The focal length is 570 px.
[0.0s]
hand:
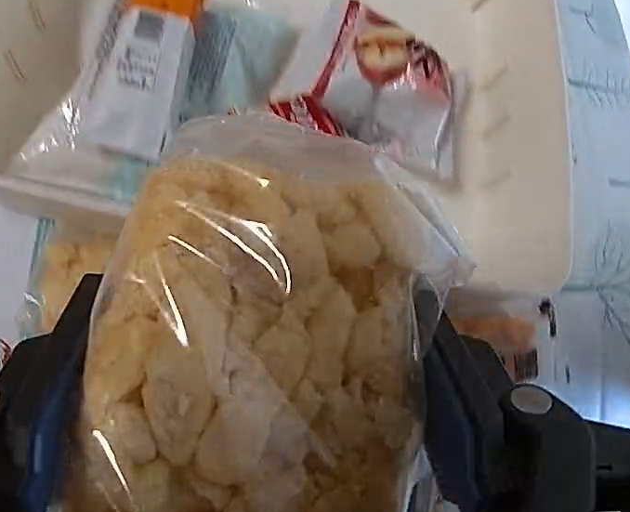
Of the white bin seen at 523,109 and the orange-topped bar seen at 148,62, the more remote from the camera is the white bin.
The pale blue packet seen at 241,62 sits 32 cm from the camera.
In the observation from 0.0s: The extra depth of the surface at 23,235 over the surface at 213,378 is 21 cm.
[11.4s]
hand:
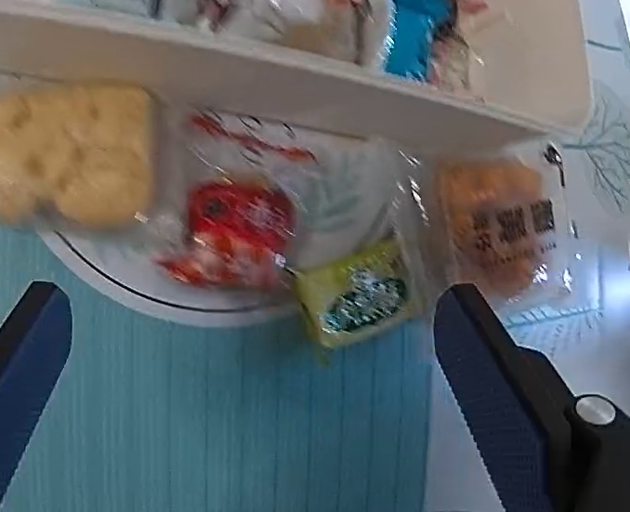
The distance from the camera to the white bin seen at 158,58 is 19 cm.
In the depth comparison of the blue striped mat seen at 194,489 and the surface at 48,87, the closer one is the surface at 48,87.
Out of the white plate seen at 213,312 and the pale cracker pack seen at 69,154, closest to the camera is the pale cracker pack.
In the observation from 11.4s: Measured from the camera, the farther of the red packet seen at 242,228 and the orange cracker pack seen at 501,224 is the orange cracker pack.
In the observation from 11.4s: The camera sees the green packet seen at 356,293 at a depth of 26 cm.
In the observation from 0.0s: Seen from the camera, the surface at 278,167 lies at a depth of 10 cm.
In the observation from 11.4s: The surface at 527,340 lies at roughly 34 cm from the camera.
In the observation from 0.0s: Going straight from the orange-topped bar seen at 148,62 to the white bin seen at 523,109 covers 23 cm.
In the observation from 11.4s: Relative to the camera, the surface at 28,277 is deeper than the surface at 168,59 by 4 cm.
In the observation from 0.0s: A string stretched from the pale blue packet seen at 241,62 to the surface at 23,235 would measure 16 cm.
